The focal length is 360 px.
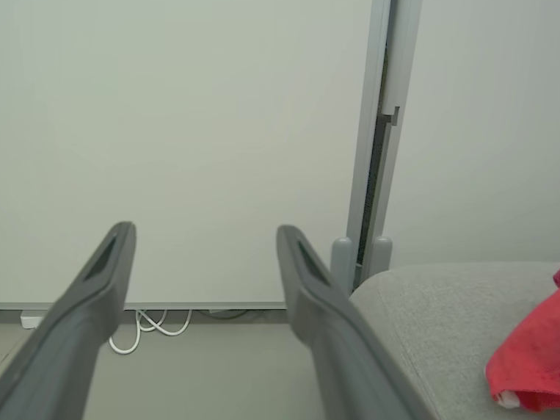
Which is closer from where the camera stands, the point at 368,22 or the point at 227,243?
the point at 368,22

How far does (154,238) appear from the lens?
0.726 m

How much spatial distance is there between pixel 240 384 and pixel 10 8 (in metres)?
0.804

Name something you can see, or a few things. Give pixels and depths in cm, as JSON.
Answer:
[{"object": "seat", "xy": [447, 299], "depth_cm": 41.2}]

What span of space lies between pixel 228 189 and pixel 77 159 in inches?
11.87

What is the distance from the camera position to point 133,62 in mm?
590

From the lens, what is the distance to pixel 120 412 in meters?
0.615

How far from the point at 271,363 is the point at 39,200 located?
59.5 centimetres

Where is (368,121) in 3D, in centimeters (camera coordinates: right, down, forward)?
(15.4, -15.9, 68.9)

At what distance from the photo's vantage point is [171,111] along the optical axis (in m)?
0.631

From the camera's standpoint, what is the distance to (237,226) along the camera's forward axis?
73.8cm

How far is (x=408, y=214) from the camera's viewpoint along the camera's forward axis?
77.6cm

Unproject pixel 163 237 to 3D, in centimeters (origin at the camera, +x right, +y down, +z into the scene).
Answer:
(-24.5, 5.8, 72.7)

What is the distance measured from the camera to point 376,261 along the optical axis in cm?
80.5

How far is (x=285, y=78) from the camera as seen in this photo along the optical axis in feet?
2.093

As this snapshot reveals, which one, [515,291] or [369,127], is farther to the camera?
[369,127]

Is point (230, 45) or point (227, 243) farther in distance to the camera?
point (227, 243)

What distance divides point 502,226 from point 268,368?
1.826ft
